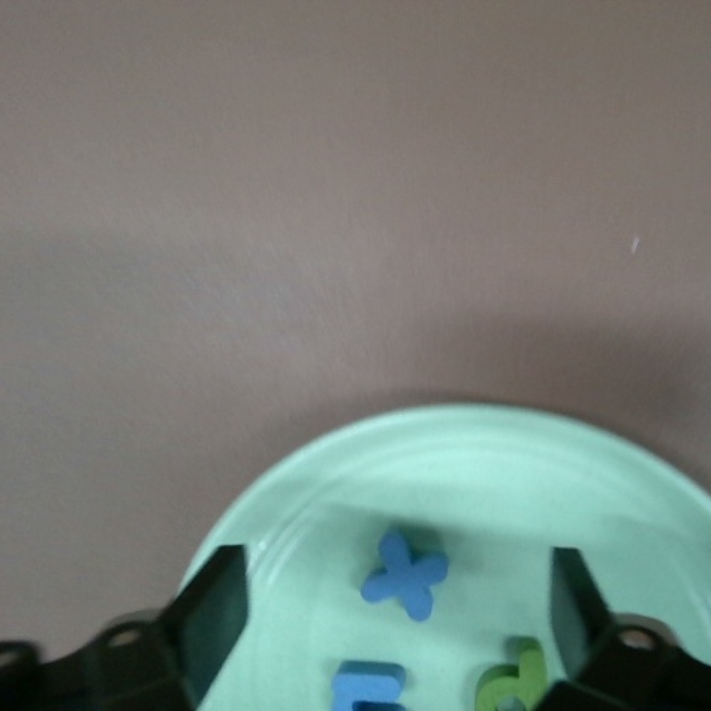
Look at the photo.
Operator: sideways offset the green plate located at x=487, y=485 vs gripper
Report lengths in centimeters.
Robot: 2.7 cm right
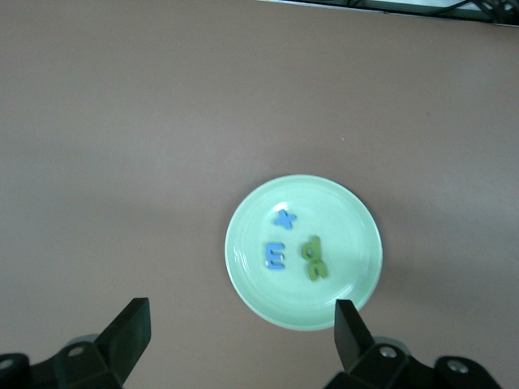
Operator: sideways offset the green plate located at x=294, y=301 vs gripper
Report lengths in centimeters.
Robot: 5.4 cm right
